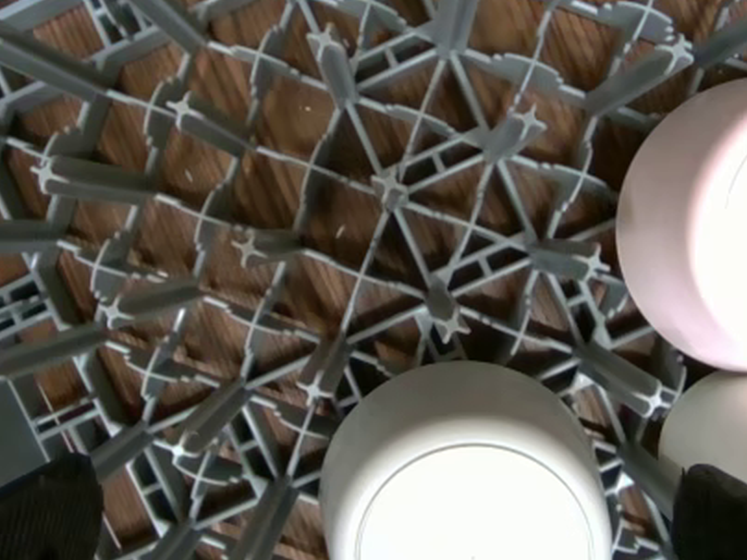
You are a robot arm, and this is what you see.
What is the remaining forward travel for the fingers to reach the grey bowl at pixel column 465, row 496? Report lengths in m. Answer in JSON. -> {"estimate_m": 0.079}
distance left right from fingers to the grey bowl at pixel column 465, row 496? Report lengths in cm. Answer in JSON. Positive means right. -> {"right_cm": 2.6}
